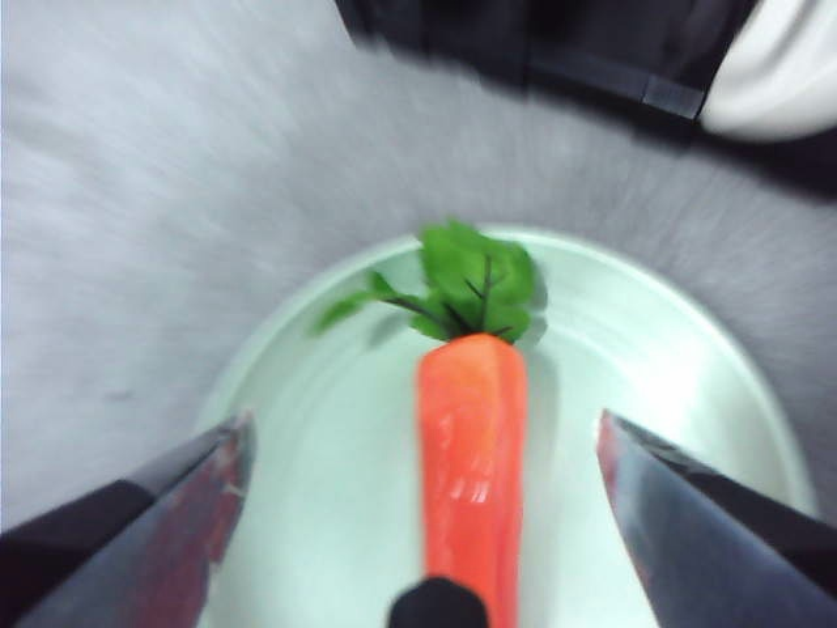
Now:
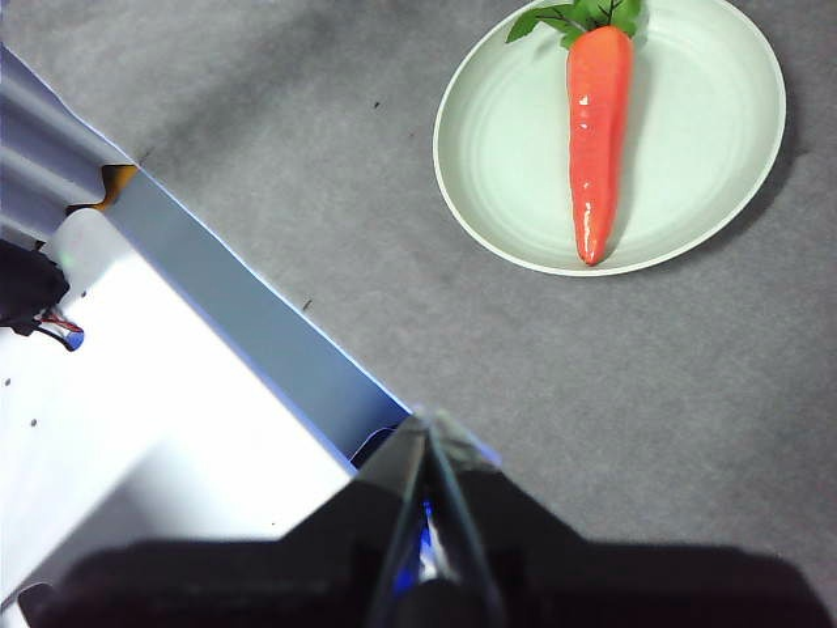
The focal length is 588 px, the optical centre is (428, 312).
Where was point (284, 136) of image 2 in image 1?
out of view
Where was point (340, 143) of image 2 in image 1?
[46, 469]
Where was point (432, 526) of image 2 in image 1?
on the gripper
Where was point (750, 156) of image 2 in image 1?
hidden
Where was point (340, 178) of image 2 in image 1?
hidden
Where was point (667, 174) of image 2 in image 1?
[604, 600]
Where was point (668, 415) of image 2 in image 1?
out of view
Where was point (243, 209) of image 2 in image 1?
out of view
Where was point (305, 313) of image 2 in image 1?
out of view
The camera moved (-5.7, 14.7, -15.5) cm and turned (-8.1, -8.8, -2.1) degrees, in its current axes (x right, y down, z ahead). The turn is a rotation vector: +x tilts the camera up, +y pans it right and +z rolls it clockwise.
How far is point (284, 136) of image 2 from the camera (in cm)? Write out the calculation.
In image 1: out of view, so can't triangulate
Depth ≈ 45.0 cm
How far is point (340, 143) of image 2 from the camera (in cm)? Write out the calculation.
In image 1: (46, 469)
Lens distortion: small
With the camera's turn undone = (46, 469) rotated by (8.1, 8.8, 2.1) degrees = (168, 363)
Disparity in y = 363 − 143 = 220 px
Pixels from centre = 363 − 312 = 51 px
Depth = (focal length × move down − pixels from centre × move ahead) ÷ disparity = (588 × 14.7 − 51 × (-15.5)) ÷ 220 = (8643.6 − (-790.5)) ÷ 220 = 9434.1 ÷ 220 = 42.9 cm
